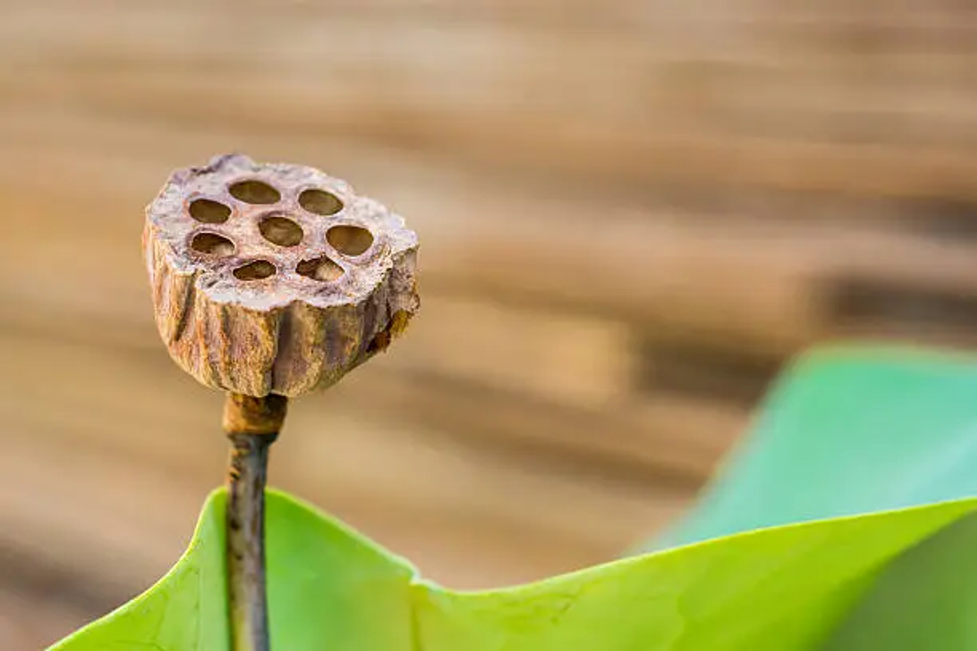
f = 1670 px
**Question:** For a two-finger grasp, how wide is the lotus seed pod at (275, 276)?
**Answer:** Around 6.5 cm

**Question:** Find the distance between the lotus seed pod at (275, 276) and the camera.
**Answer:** Around 38.6 cm

